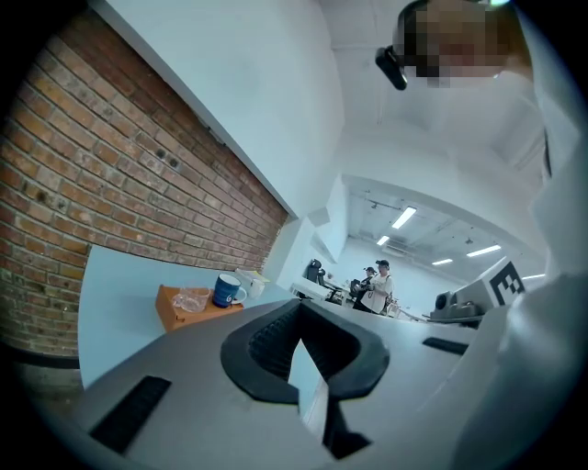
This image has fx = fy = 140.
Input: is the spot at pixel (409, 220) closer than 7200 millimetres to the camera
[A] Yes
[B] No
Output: [A] Yes
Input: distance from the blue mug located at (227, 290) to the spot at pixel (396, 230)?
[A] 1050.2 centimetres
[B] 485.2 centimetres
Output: [B] 485.2 centimetres
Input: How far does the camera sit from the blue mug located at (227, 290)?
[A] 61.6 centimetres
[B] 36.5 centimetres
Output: [B] 36.5 centimetres
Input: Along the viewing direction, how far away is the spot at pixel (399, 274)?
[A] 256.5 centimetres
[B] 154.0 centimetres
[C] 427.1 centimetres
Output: [C] 427.1 centimetres
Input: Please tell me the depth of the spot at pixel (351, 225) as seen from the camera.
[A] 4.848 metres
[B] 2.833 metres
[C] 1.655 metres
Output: [A] 4.848 metres
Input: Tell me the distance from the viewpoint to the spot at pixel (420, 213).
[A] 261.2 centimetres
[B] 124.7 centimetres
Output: [A] 261.2 centimetres
